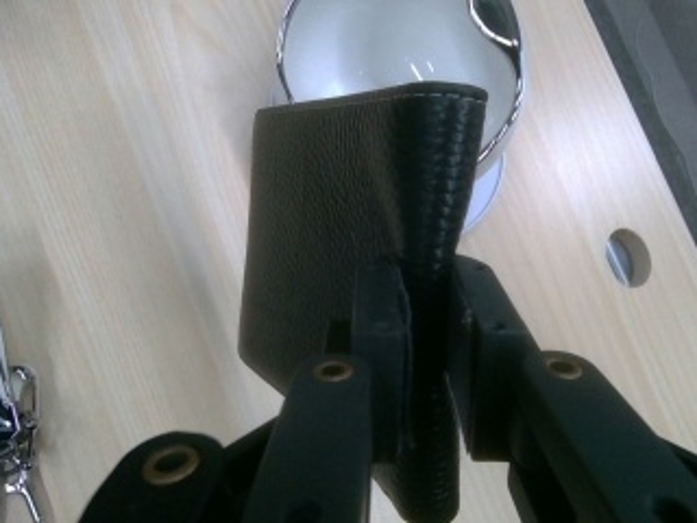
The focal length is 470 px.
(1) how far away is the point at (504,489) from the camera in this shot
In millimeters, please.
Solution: 287
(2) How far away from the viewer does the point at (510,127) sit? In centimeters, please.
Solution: 23
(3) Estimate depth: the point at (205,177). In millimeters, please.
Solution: 277
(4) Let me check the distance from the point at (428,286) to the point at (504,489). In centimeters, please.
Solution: 25
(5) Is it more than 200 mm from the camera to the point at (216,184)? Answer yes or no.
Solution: yes
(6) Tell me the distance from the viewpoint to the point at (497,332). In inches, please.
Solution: 3
